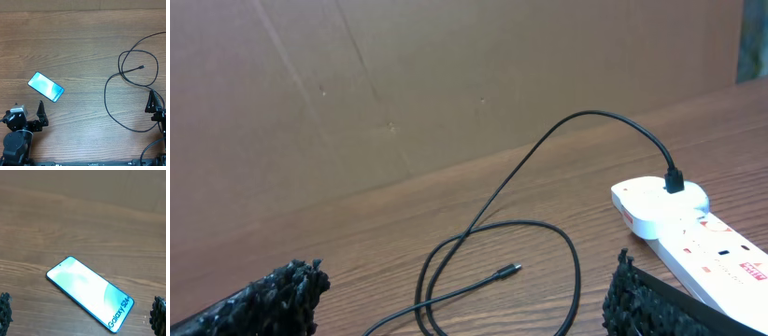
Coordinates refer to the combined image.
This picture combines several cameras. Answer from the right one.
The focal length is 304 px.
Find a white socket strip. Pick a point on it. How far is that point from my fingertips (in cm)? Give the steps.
Where the fingertips would meet: pixel (465, 277), depth: about 9.5 cm
White socket strip: pixel (693, 231), depth: about 27.4 cm
Ahead = object depth - fingertip depth = 27.4 - 9.5 = 17.9 cm
Right of the fingertips: about 20.8 cm
Down from the fingertips: about 2.5 cm
Total distance = sqrt(ahead^2 + right^2 + down^2) = sqrt(17.9^2 + 20.8^2 + 2.5^2) = 27.6 cm
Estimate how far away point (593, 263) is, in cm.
31.3
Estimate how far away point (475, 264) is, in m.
0.366
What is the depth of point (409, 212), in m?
0.528
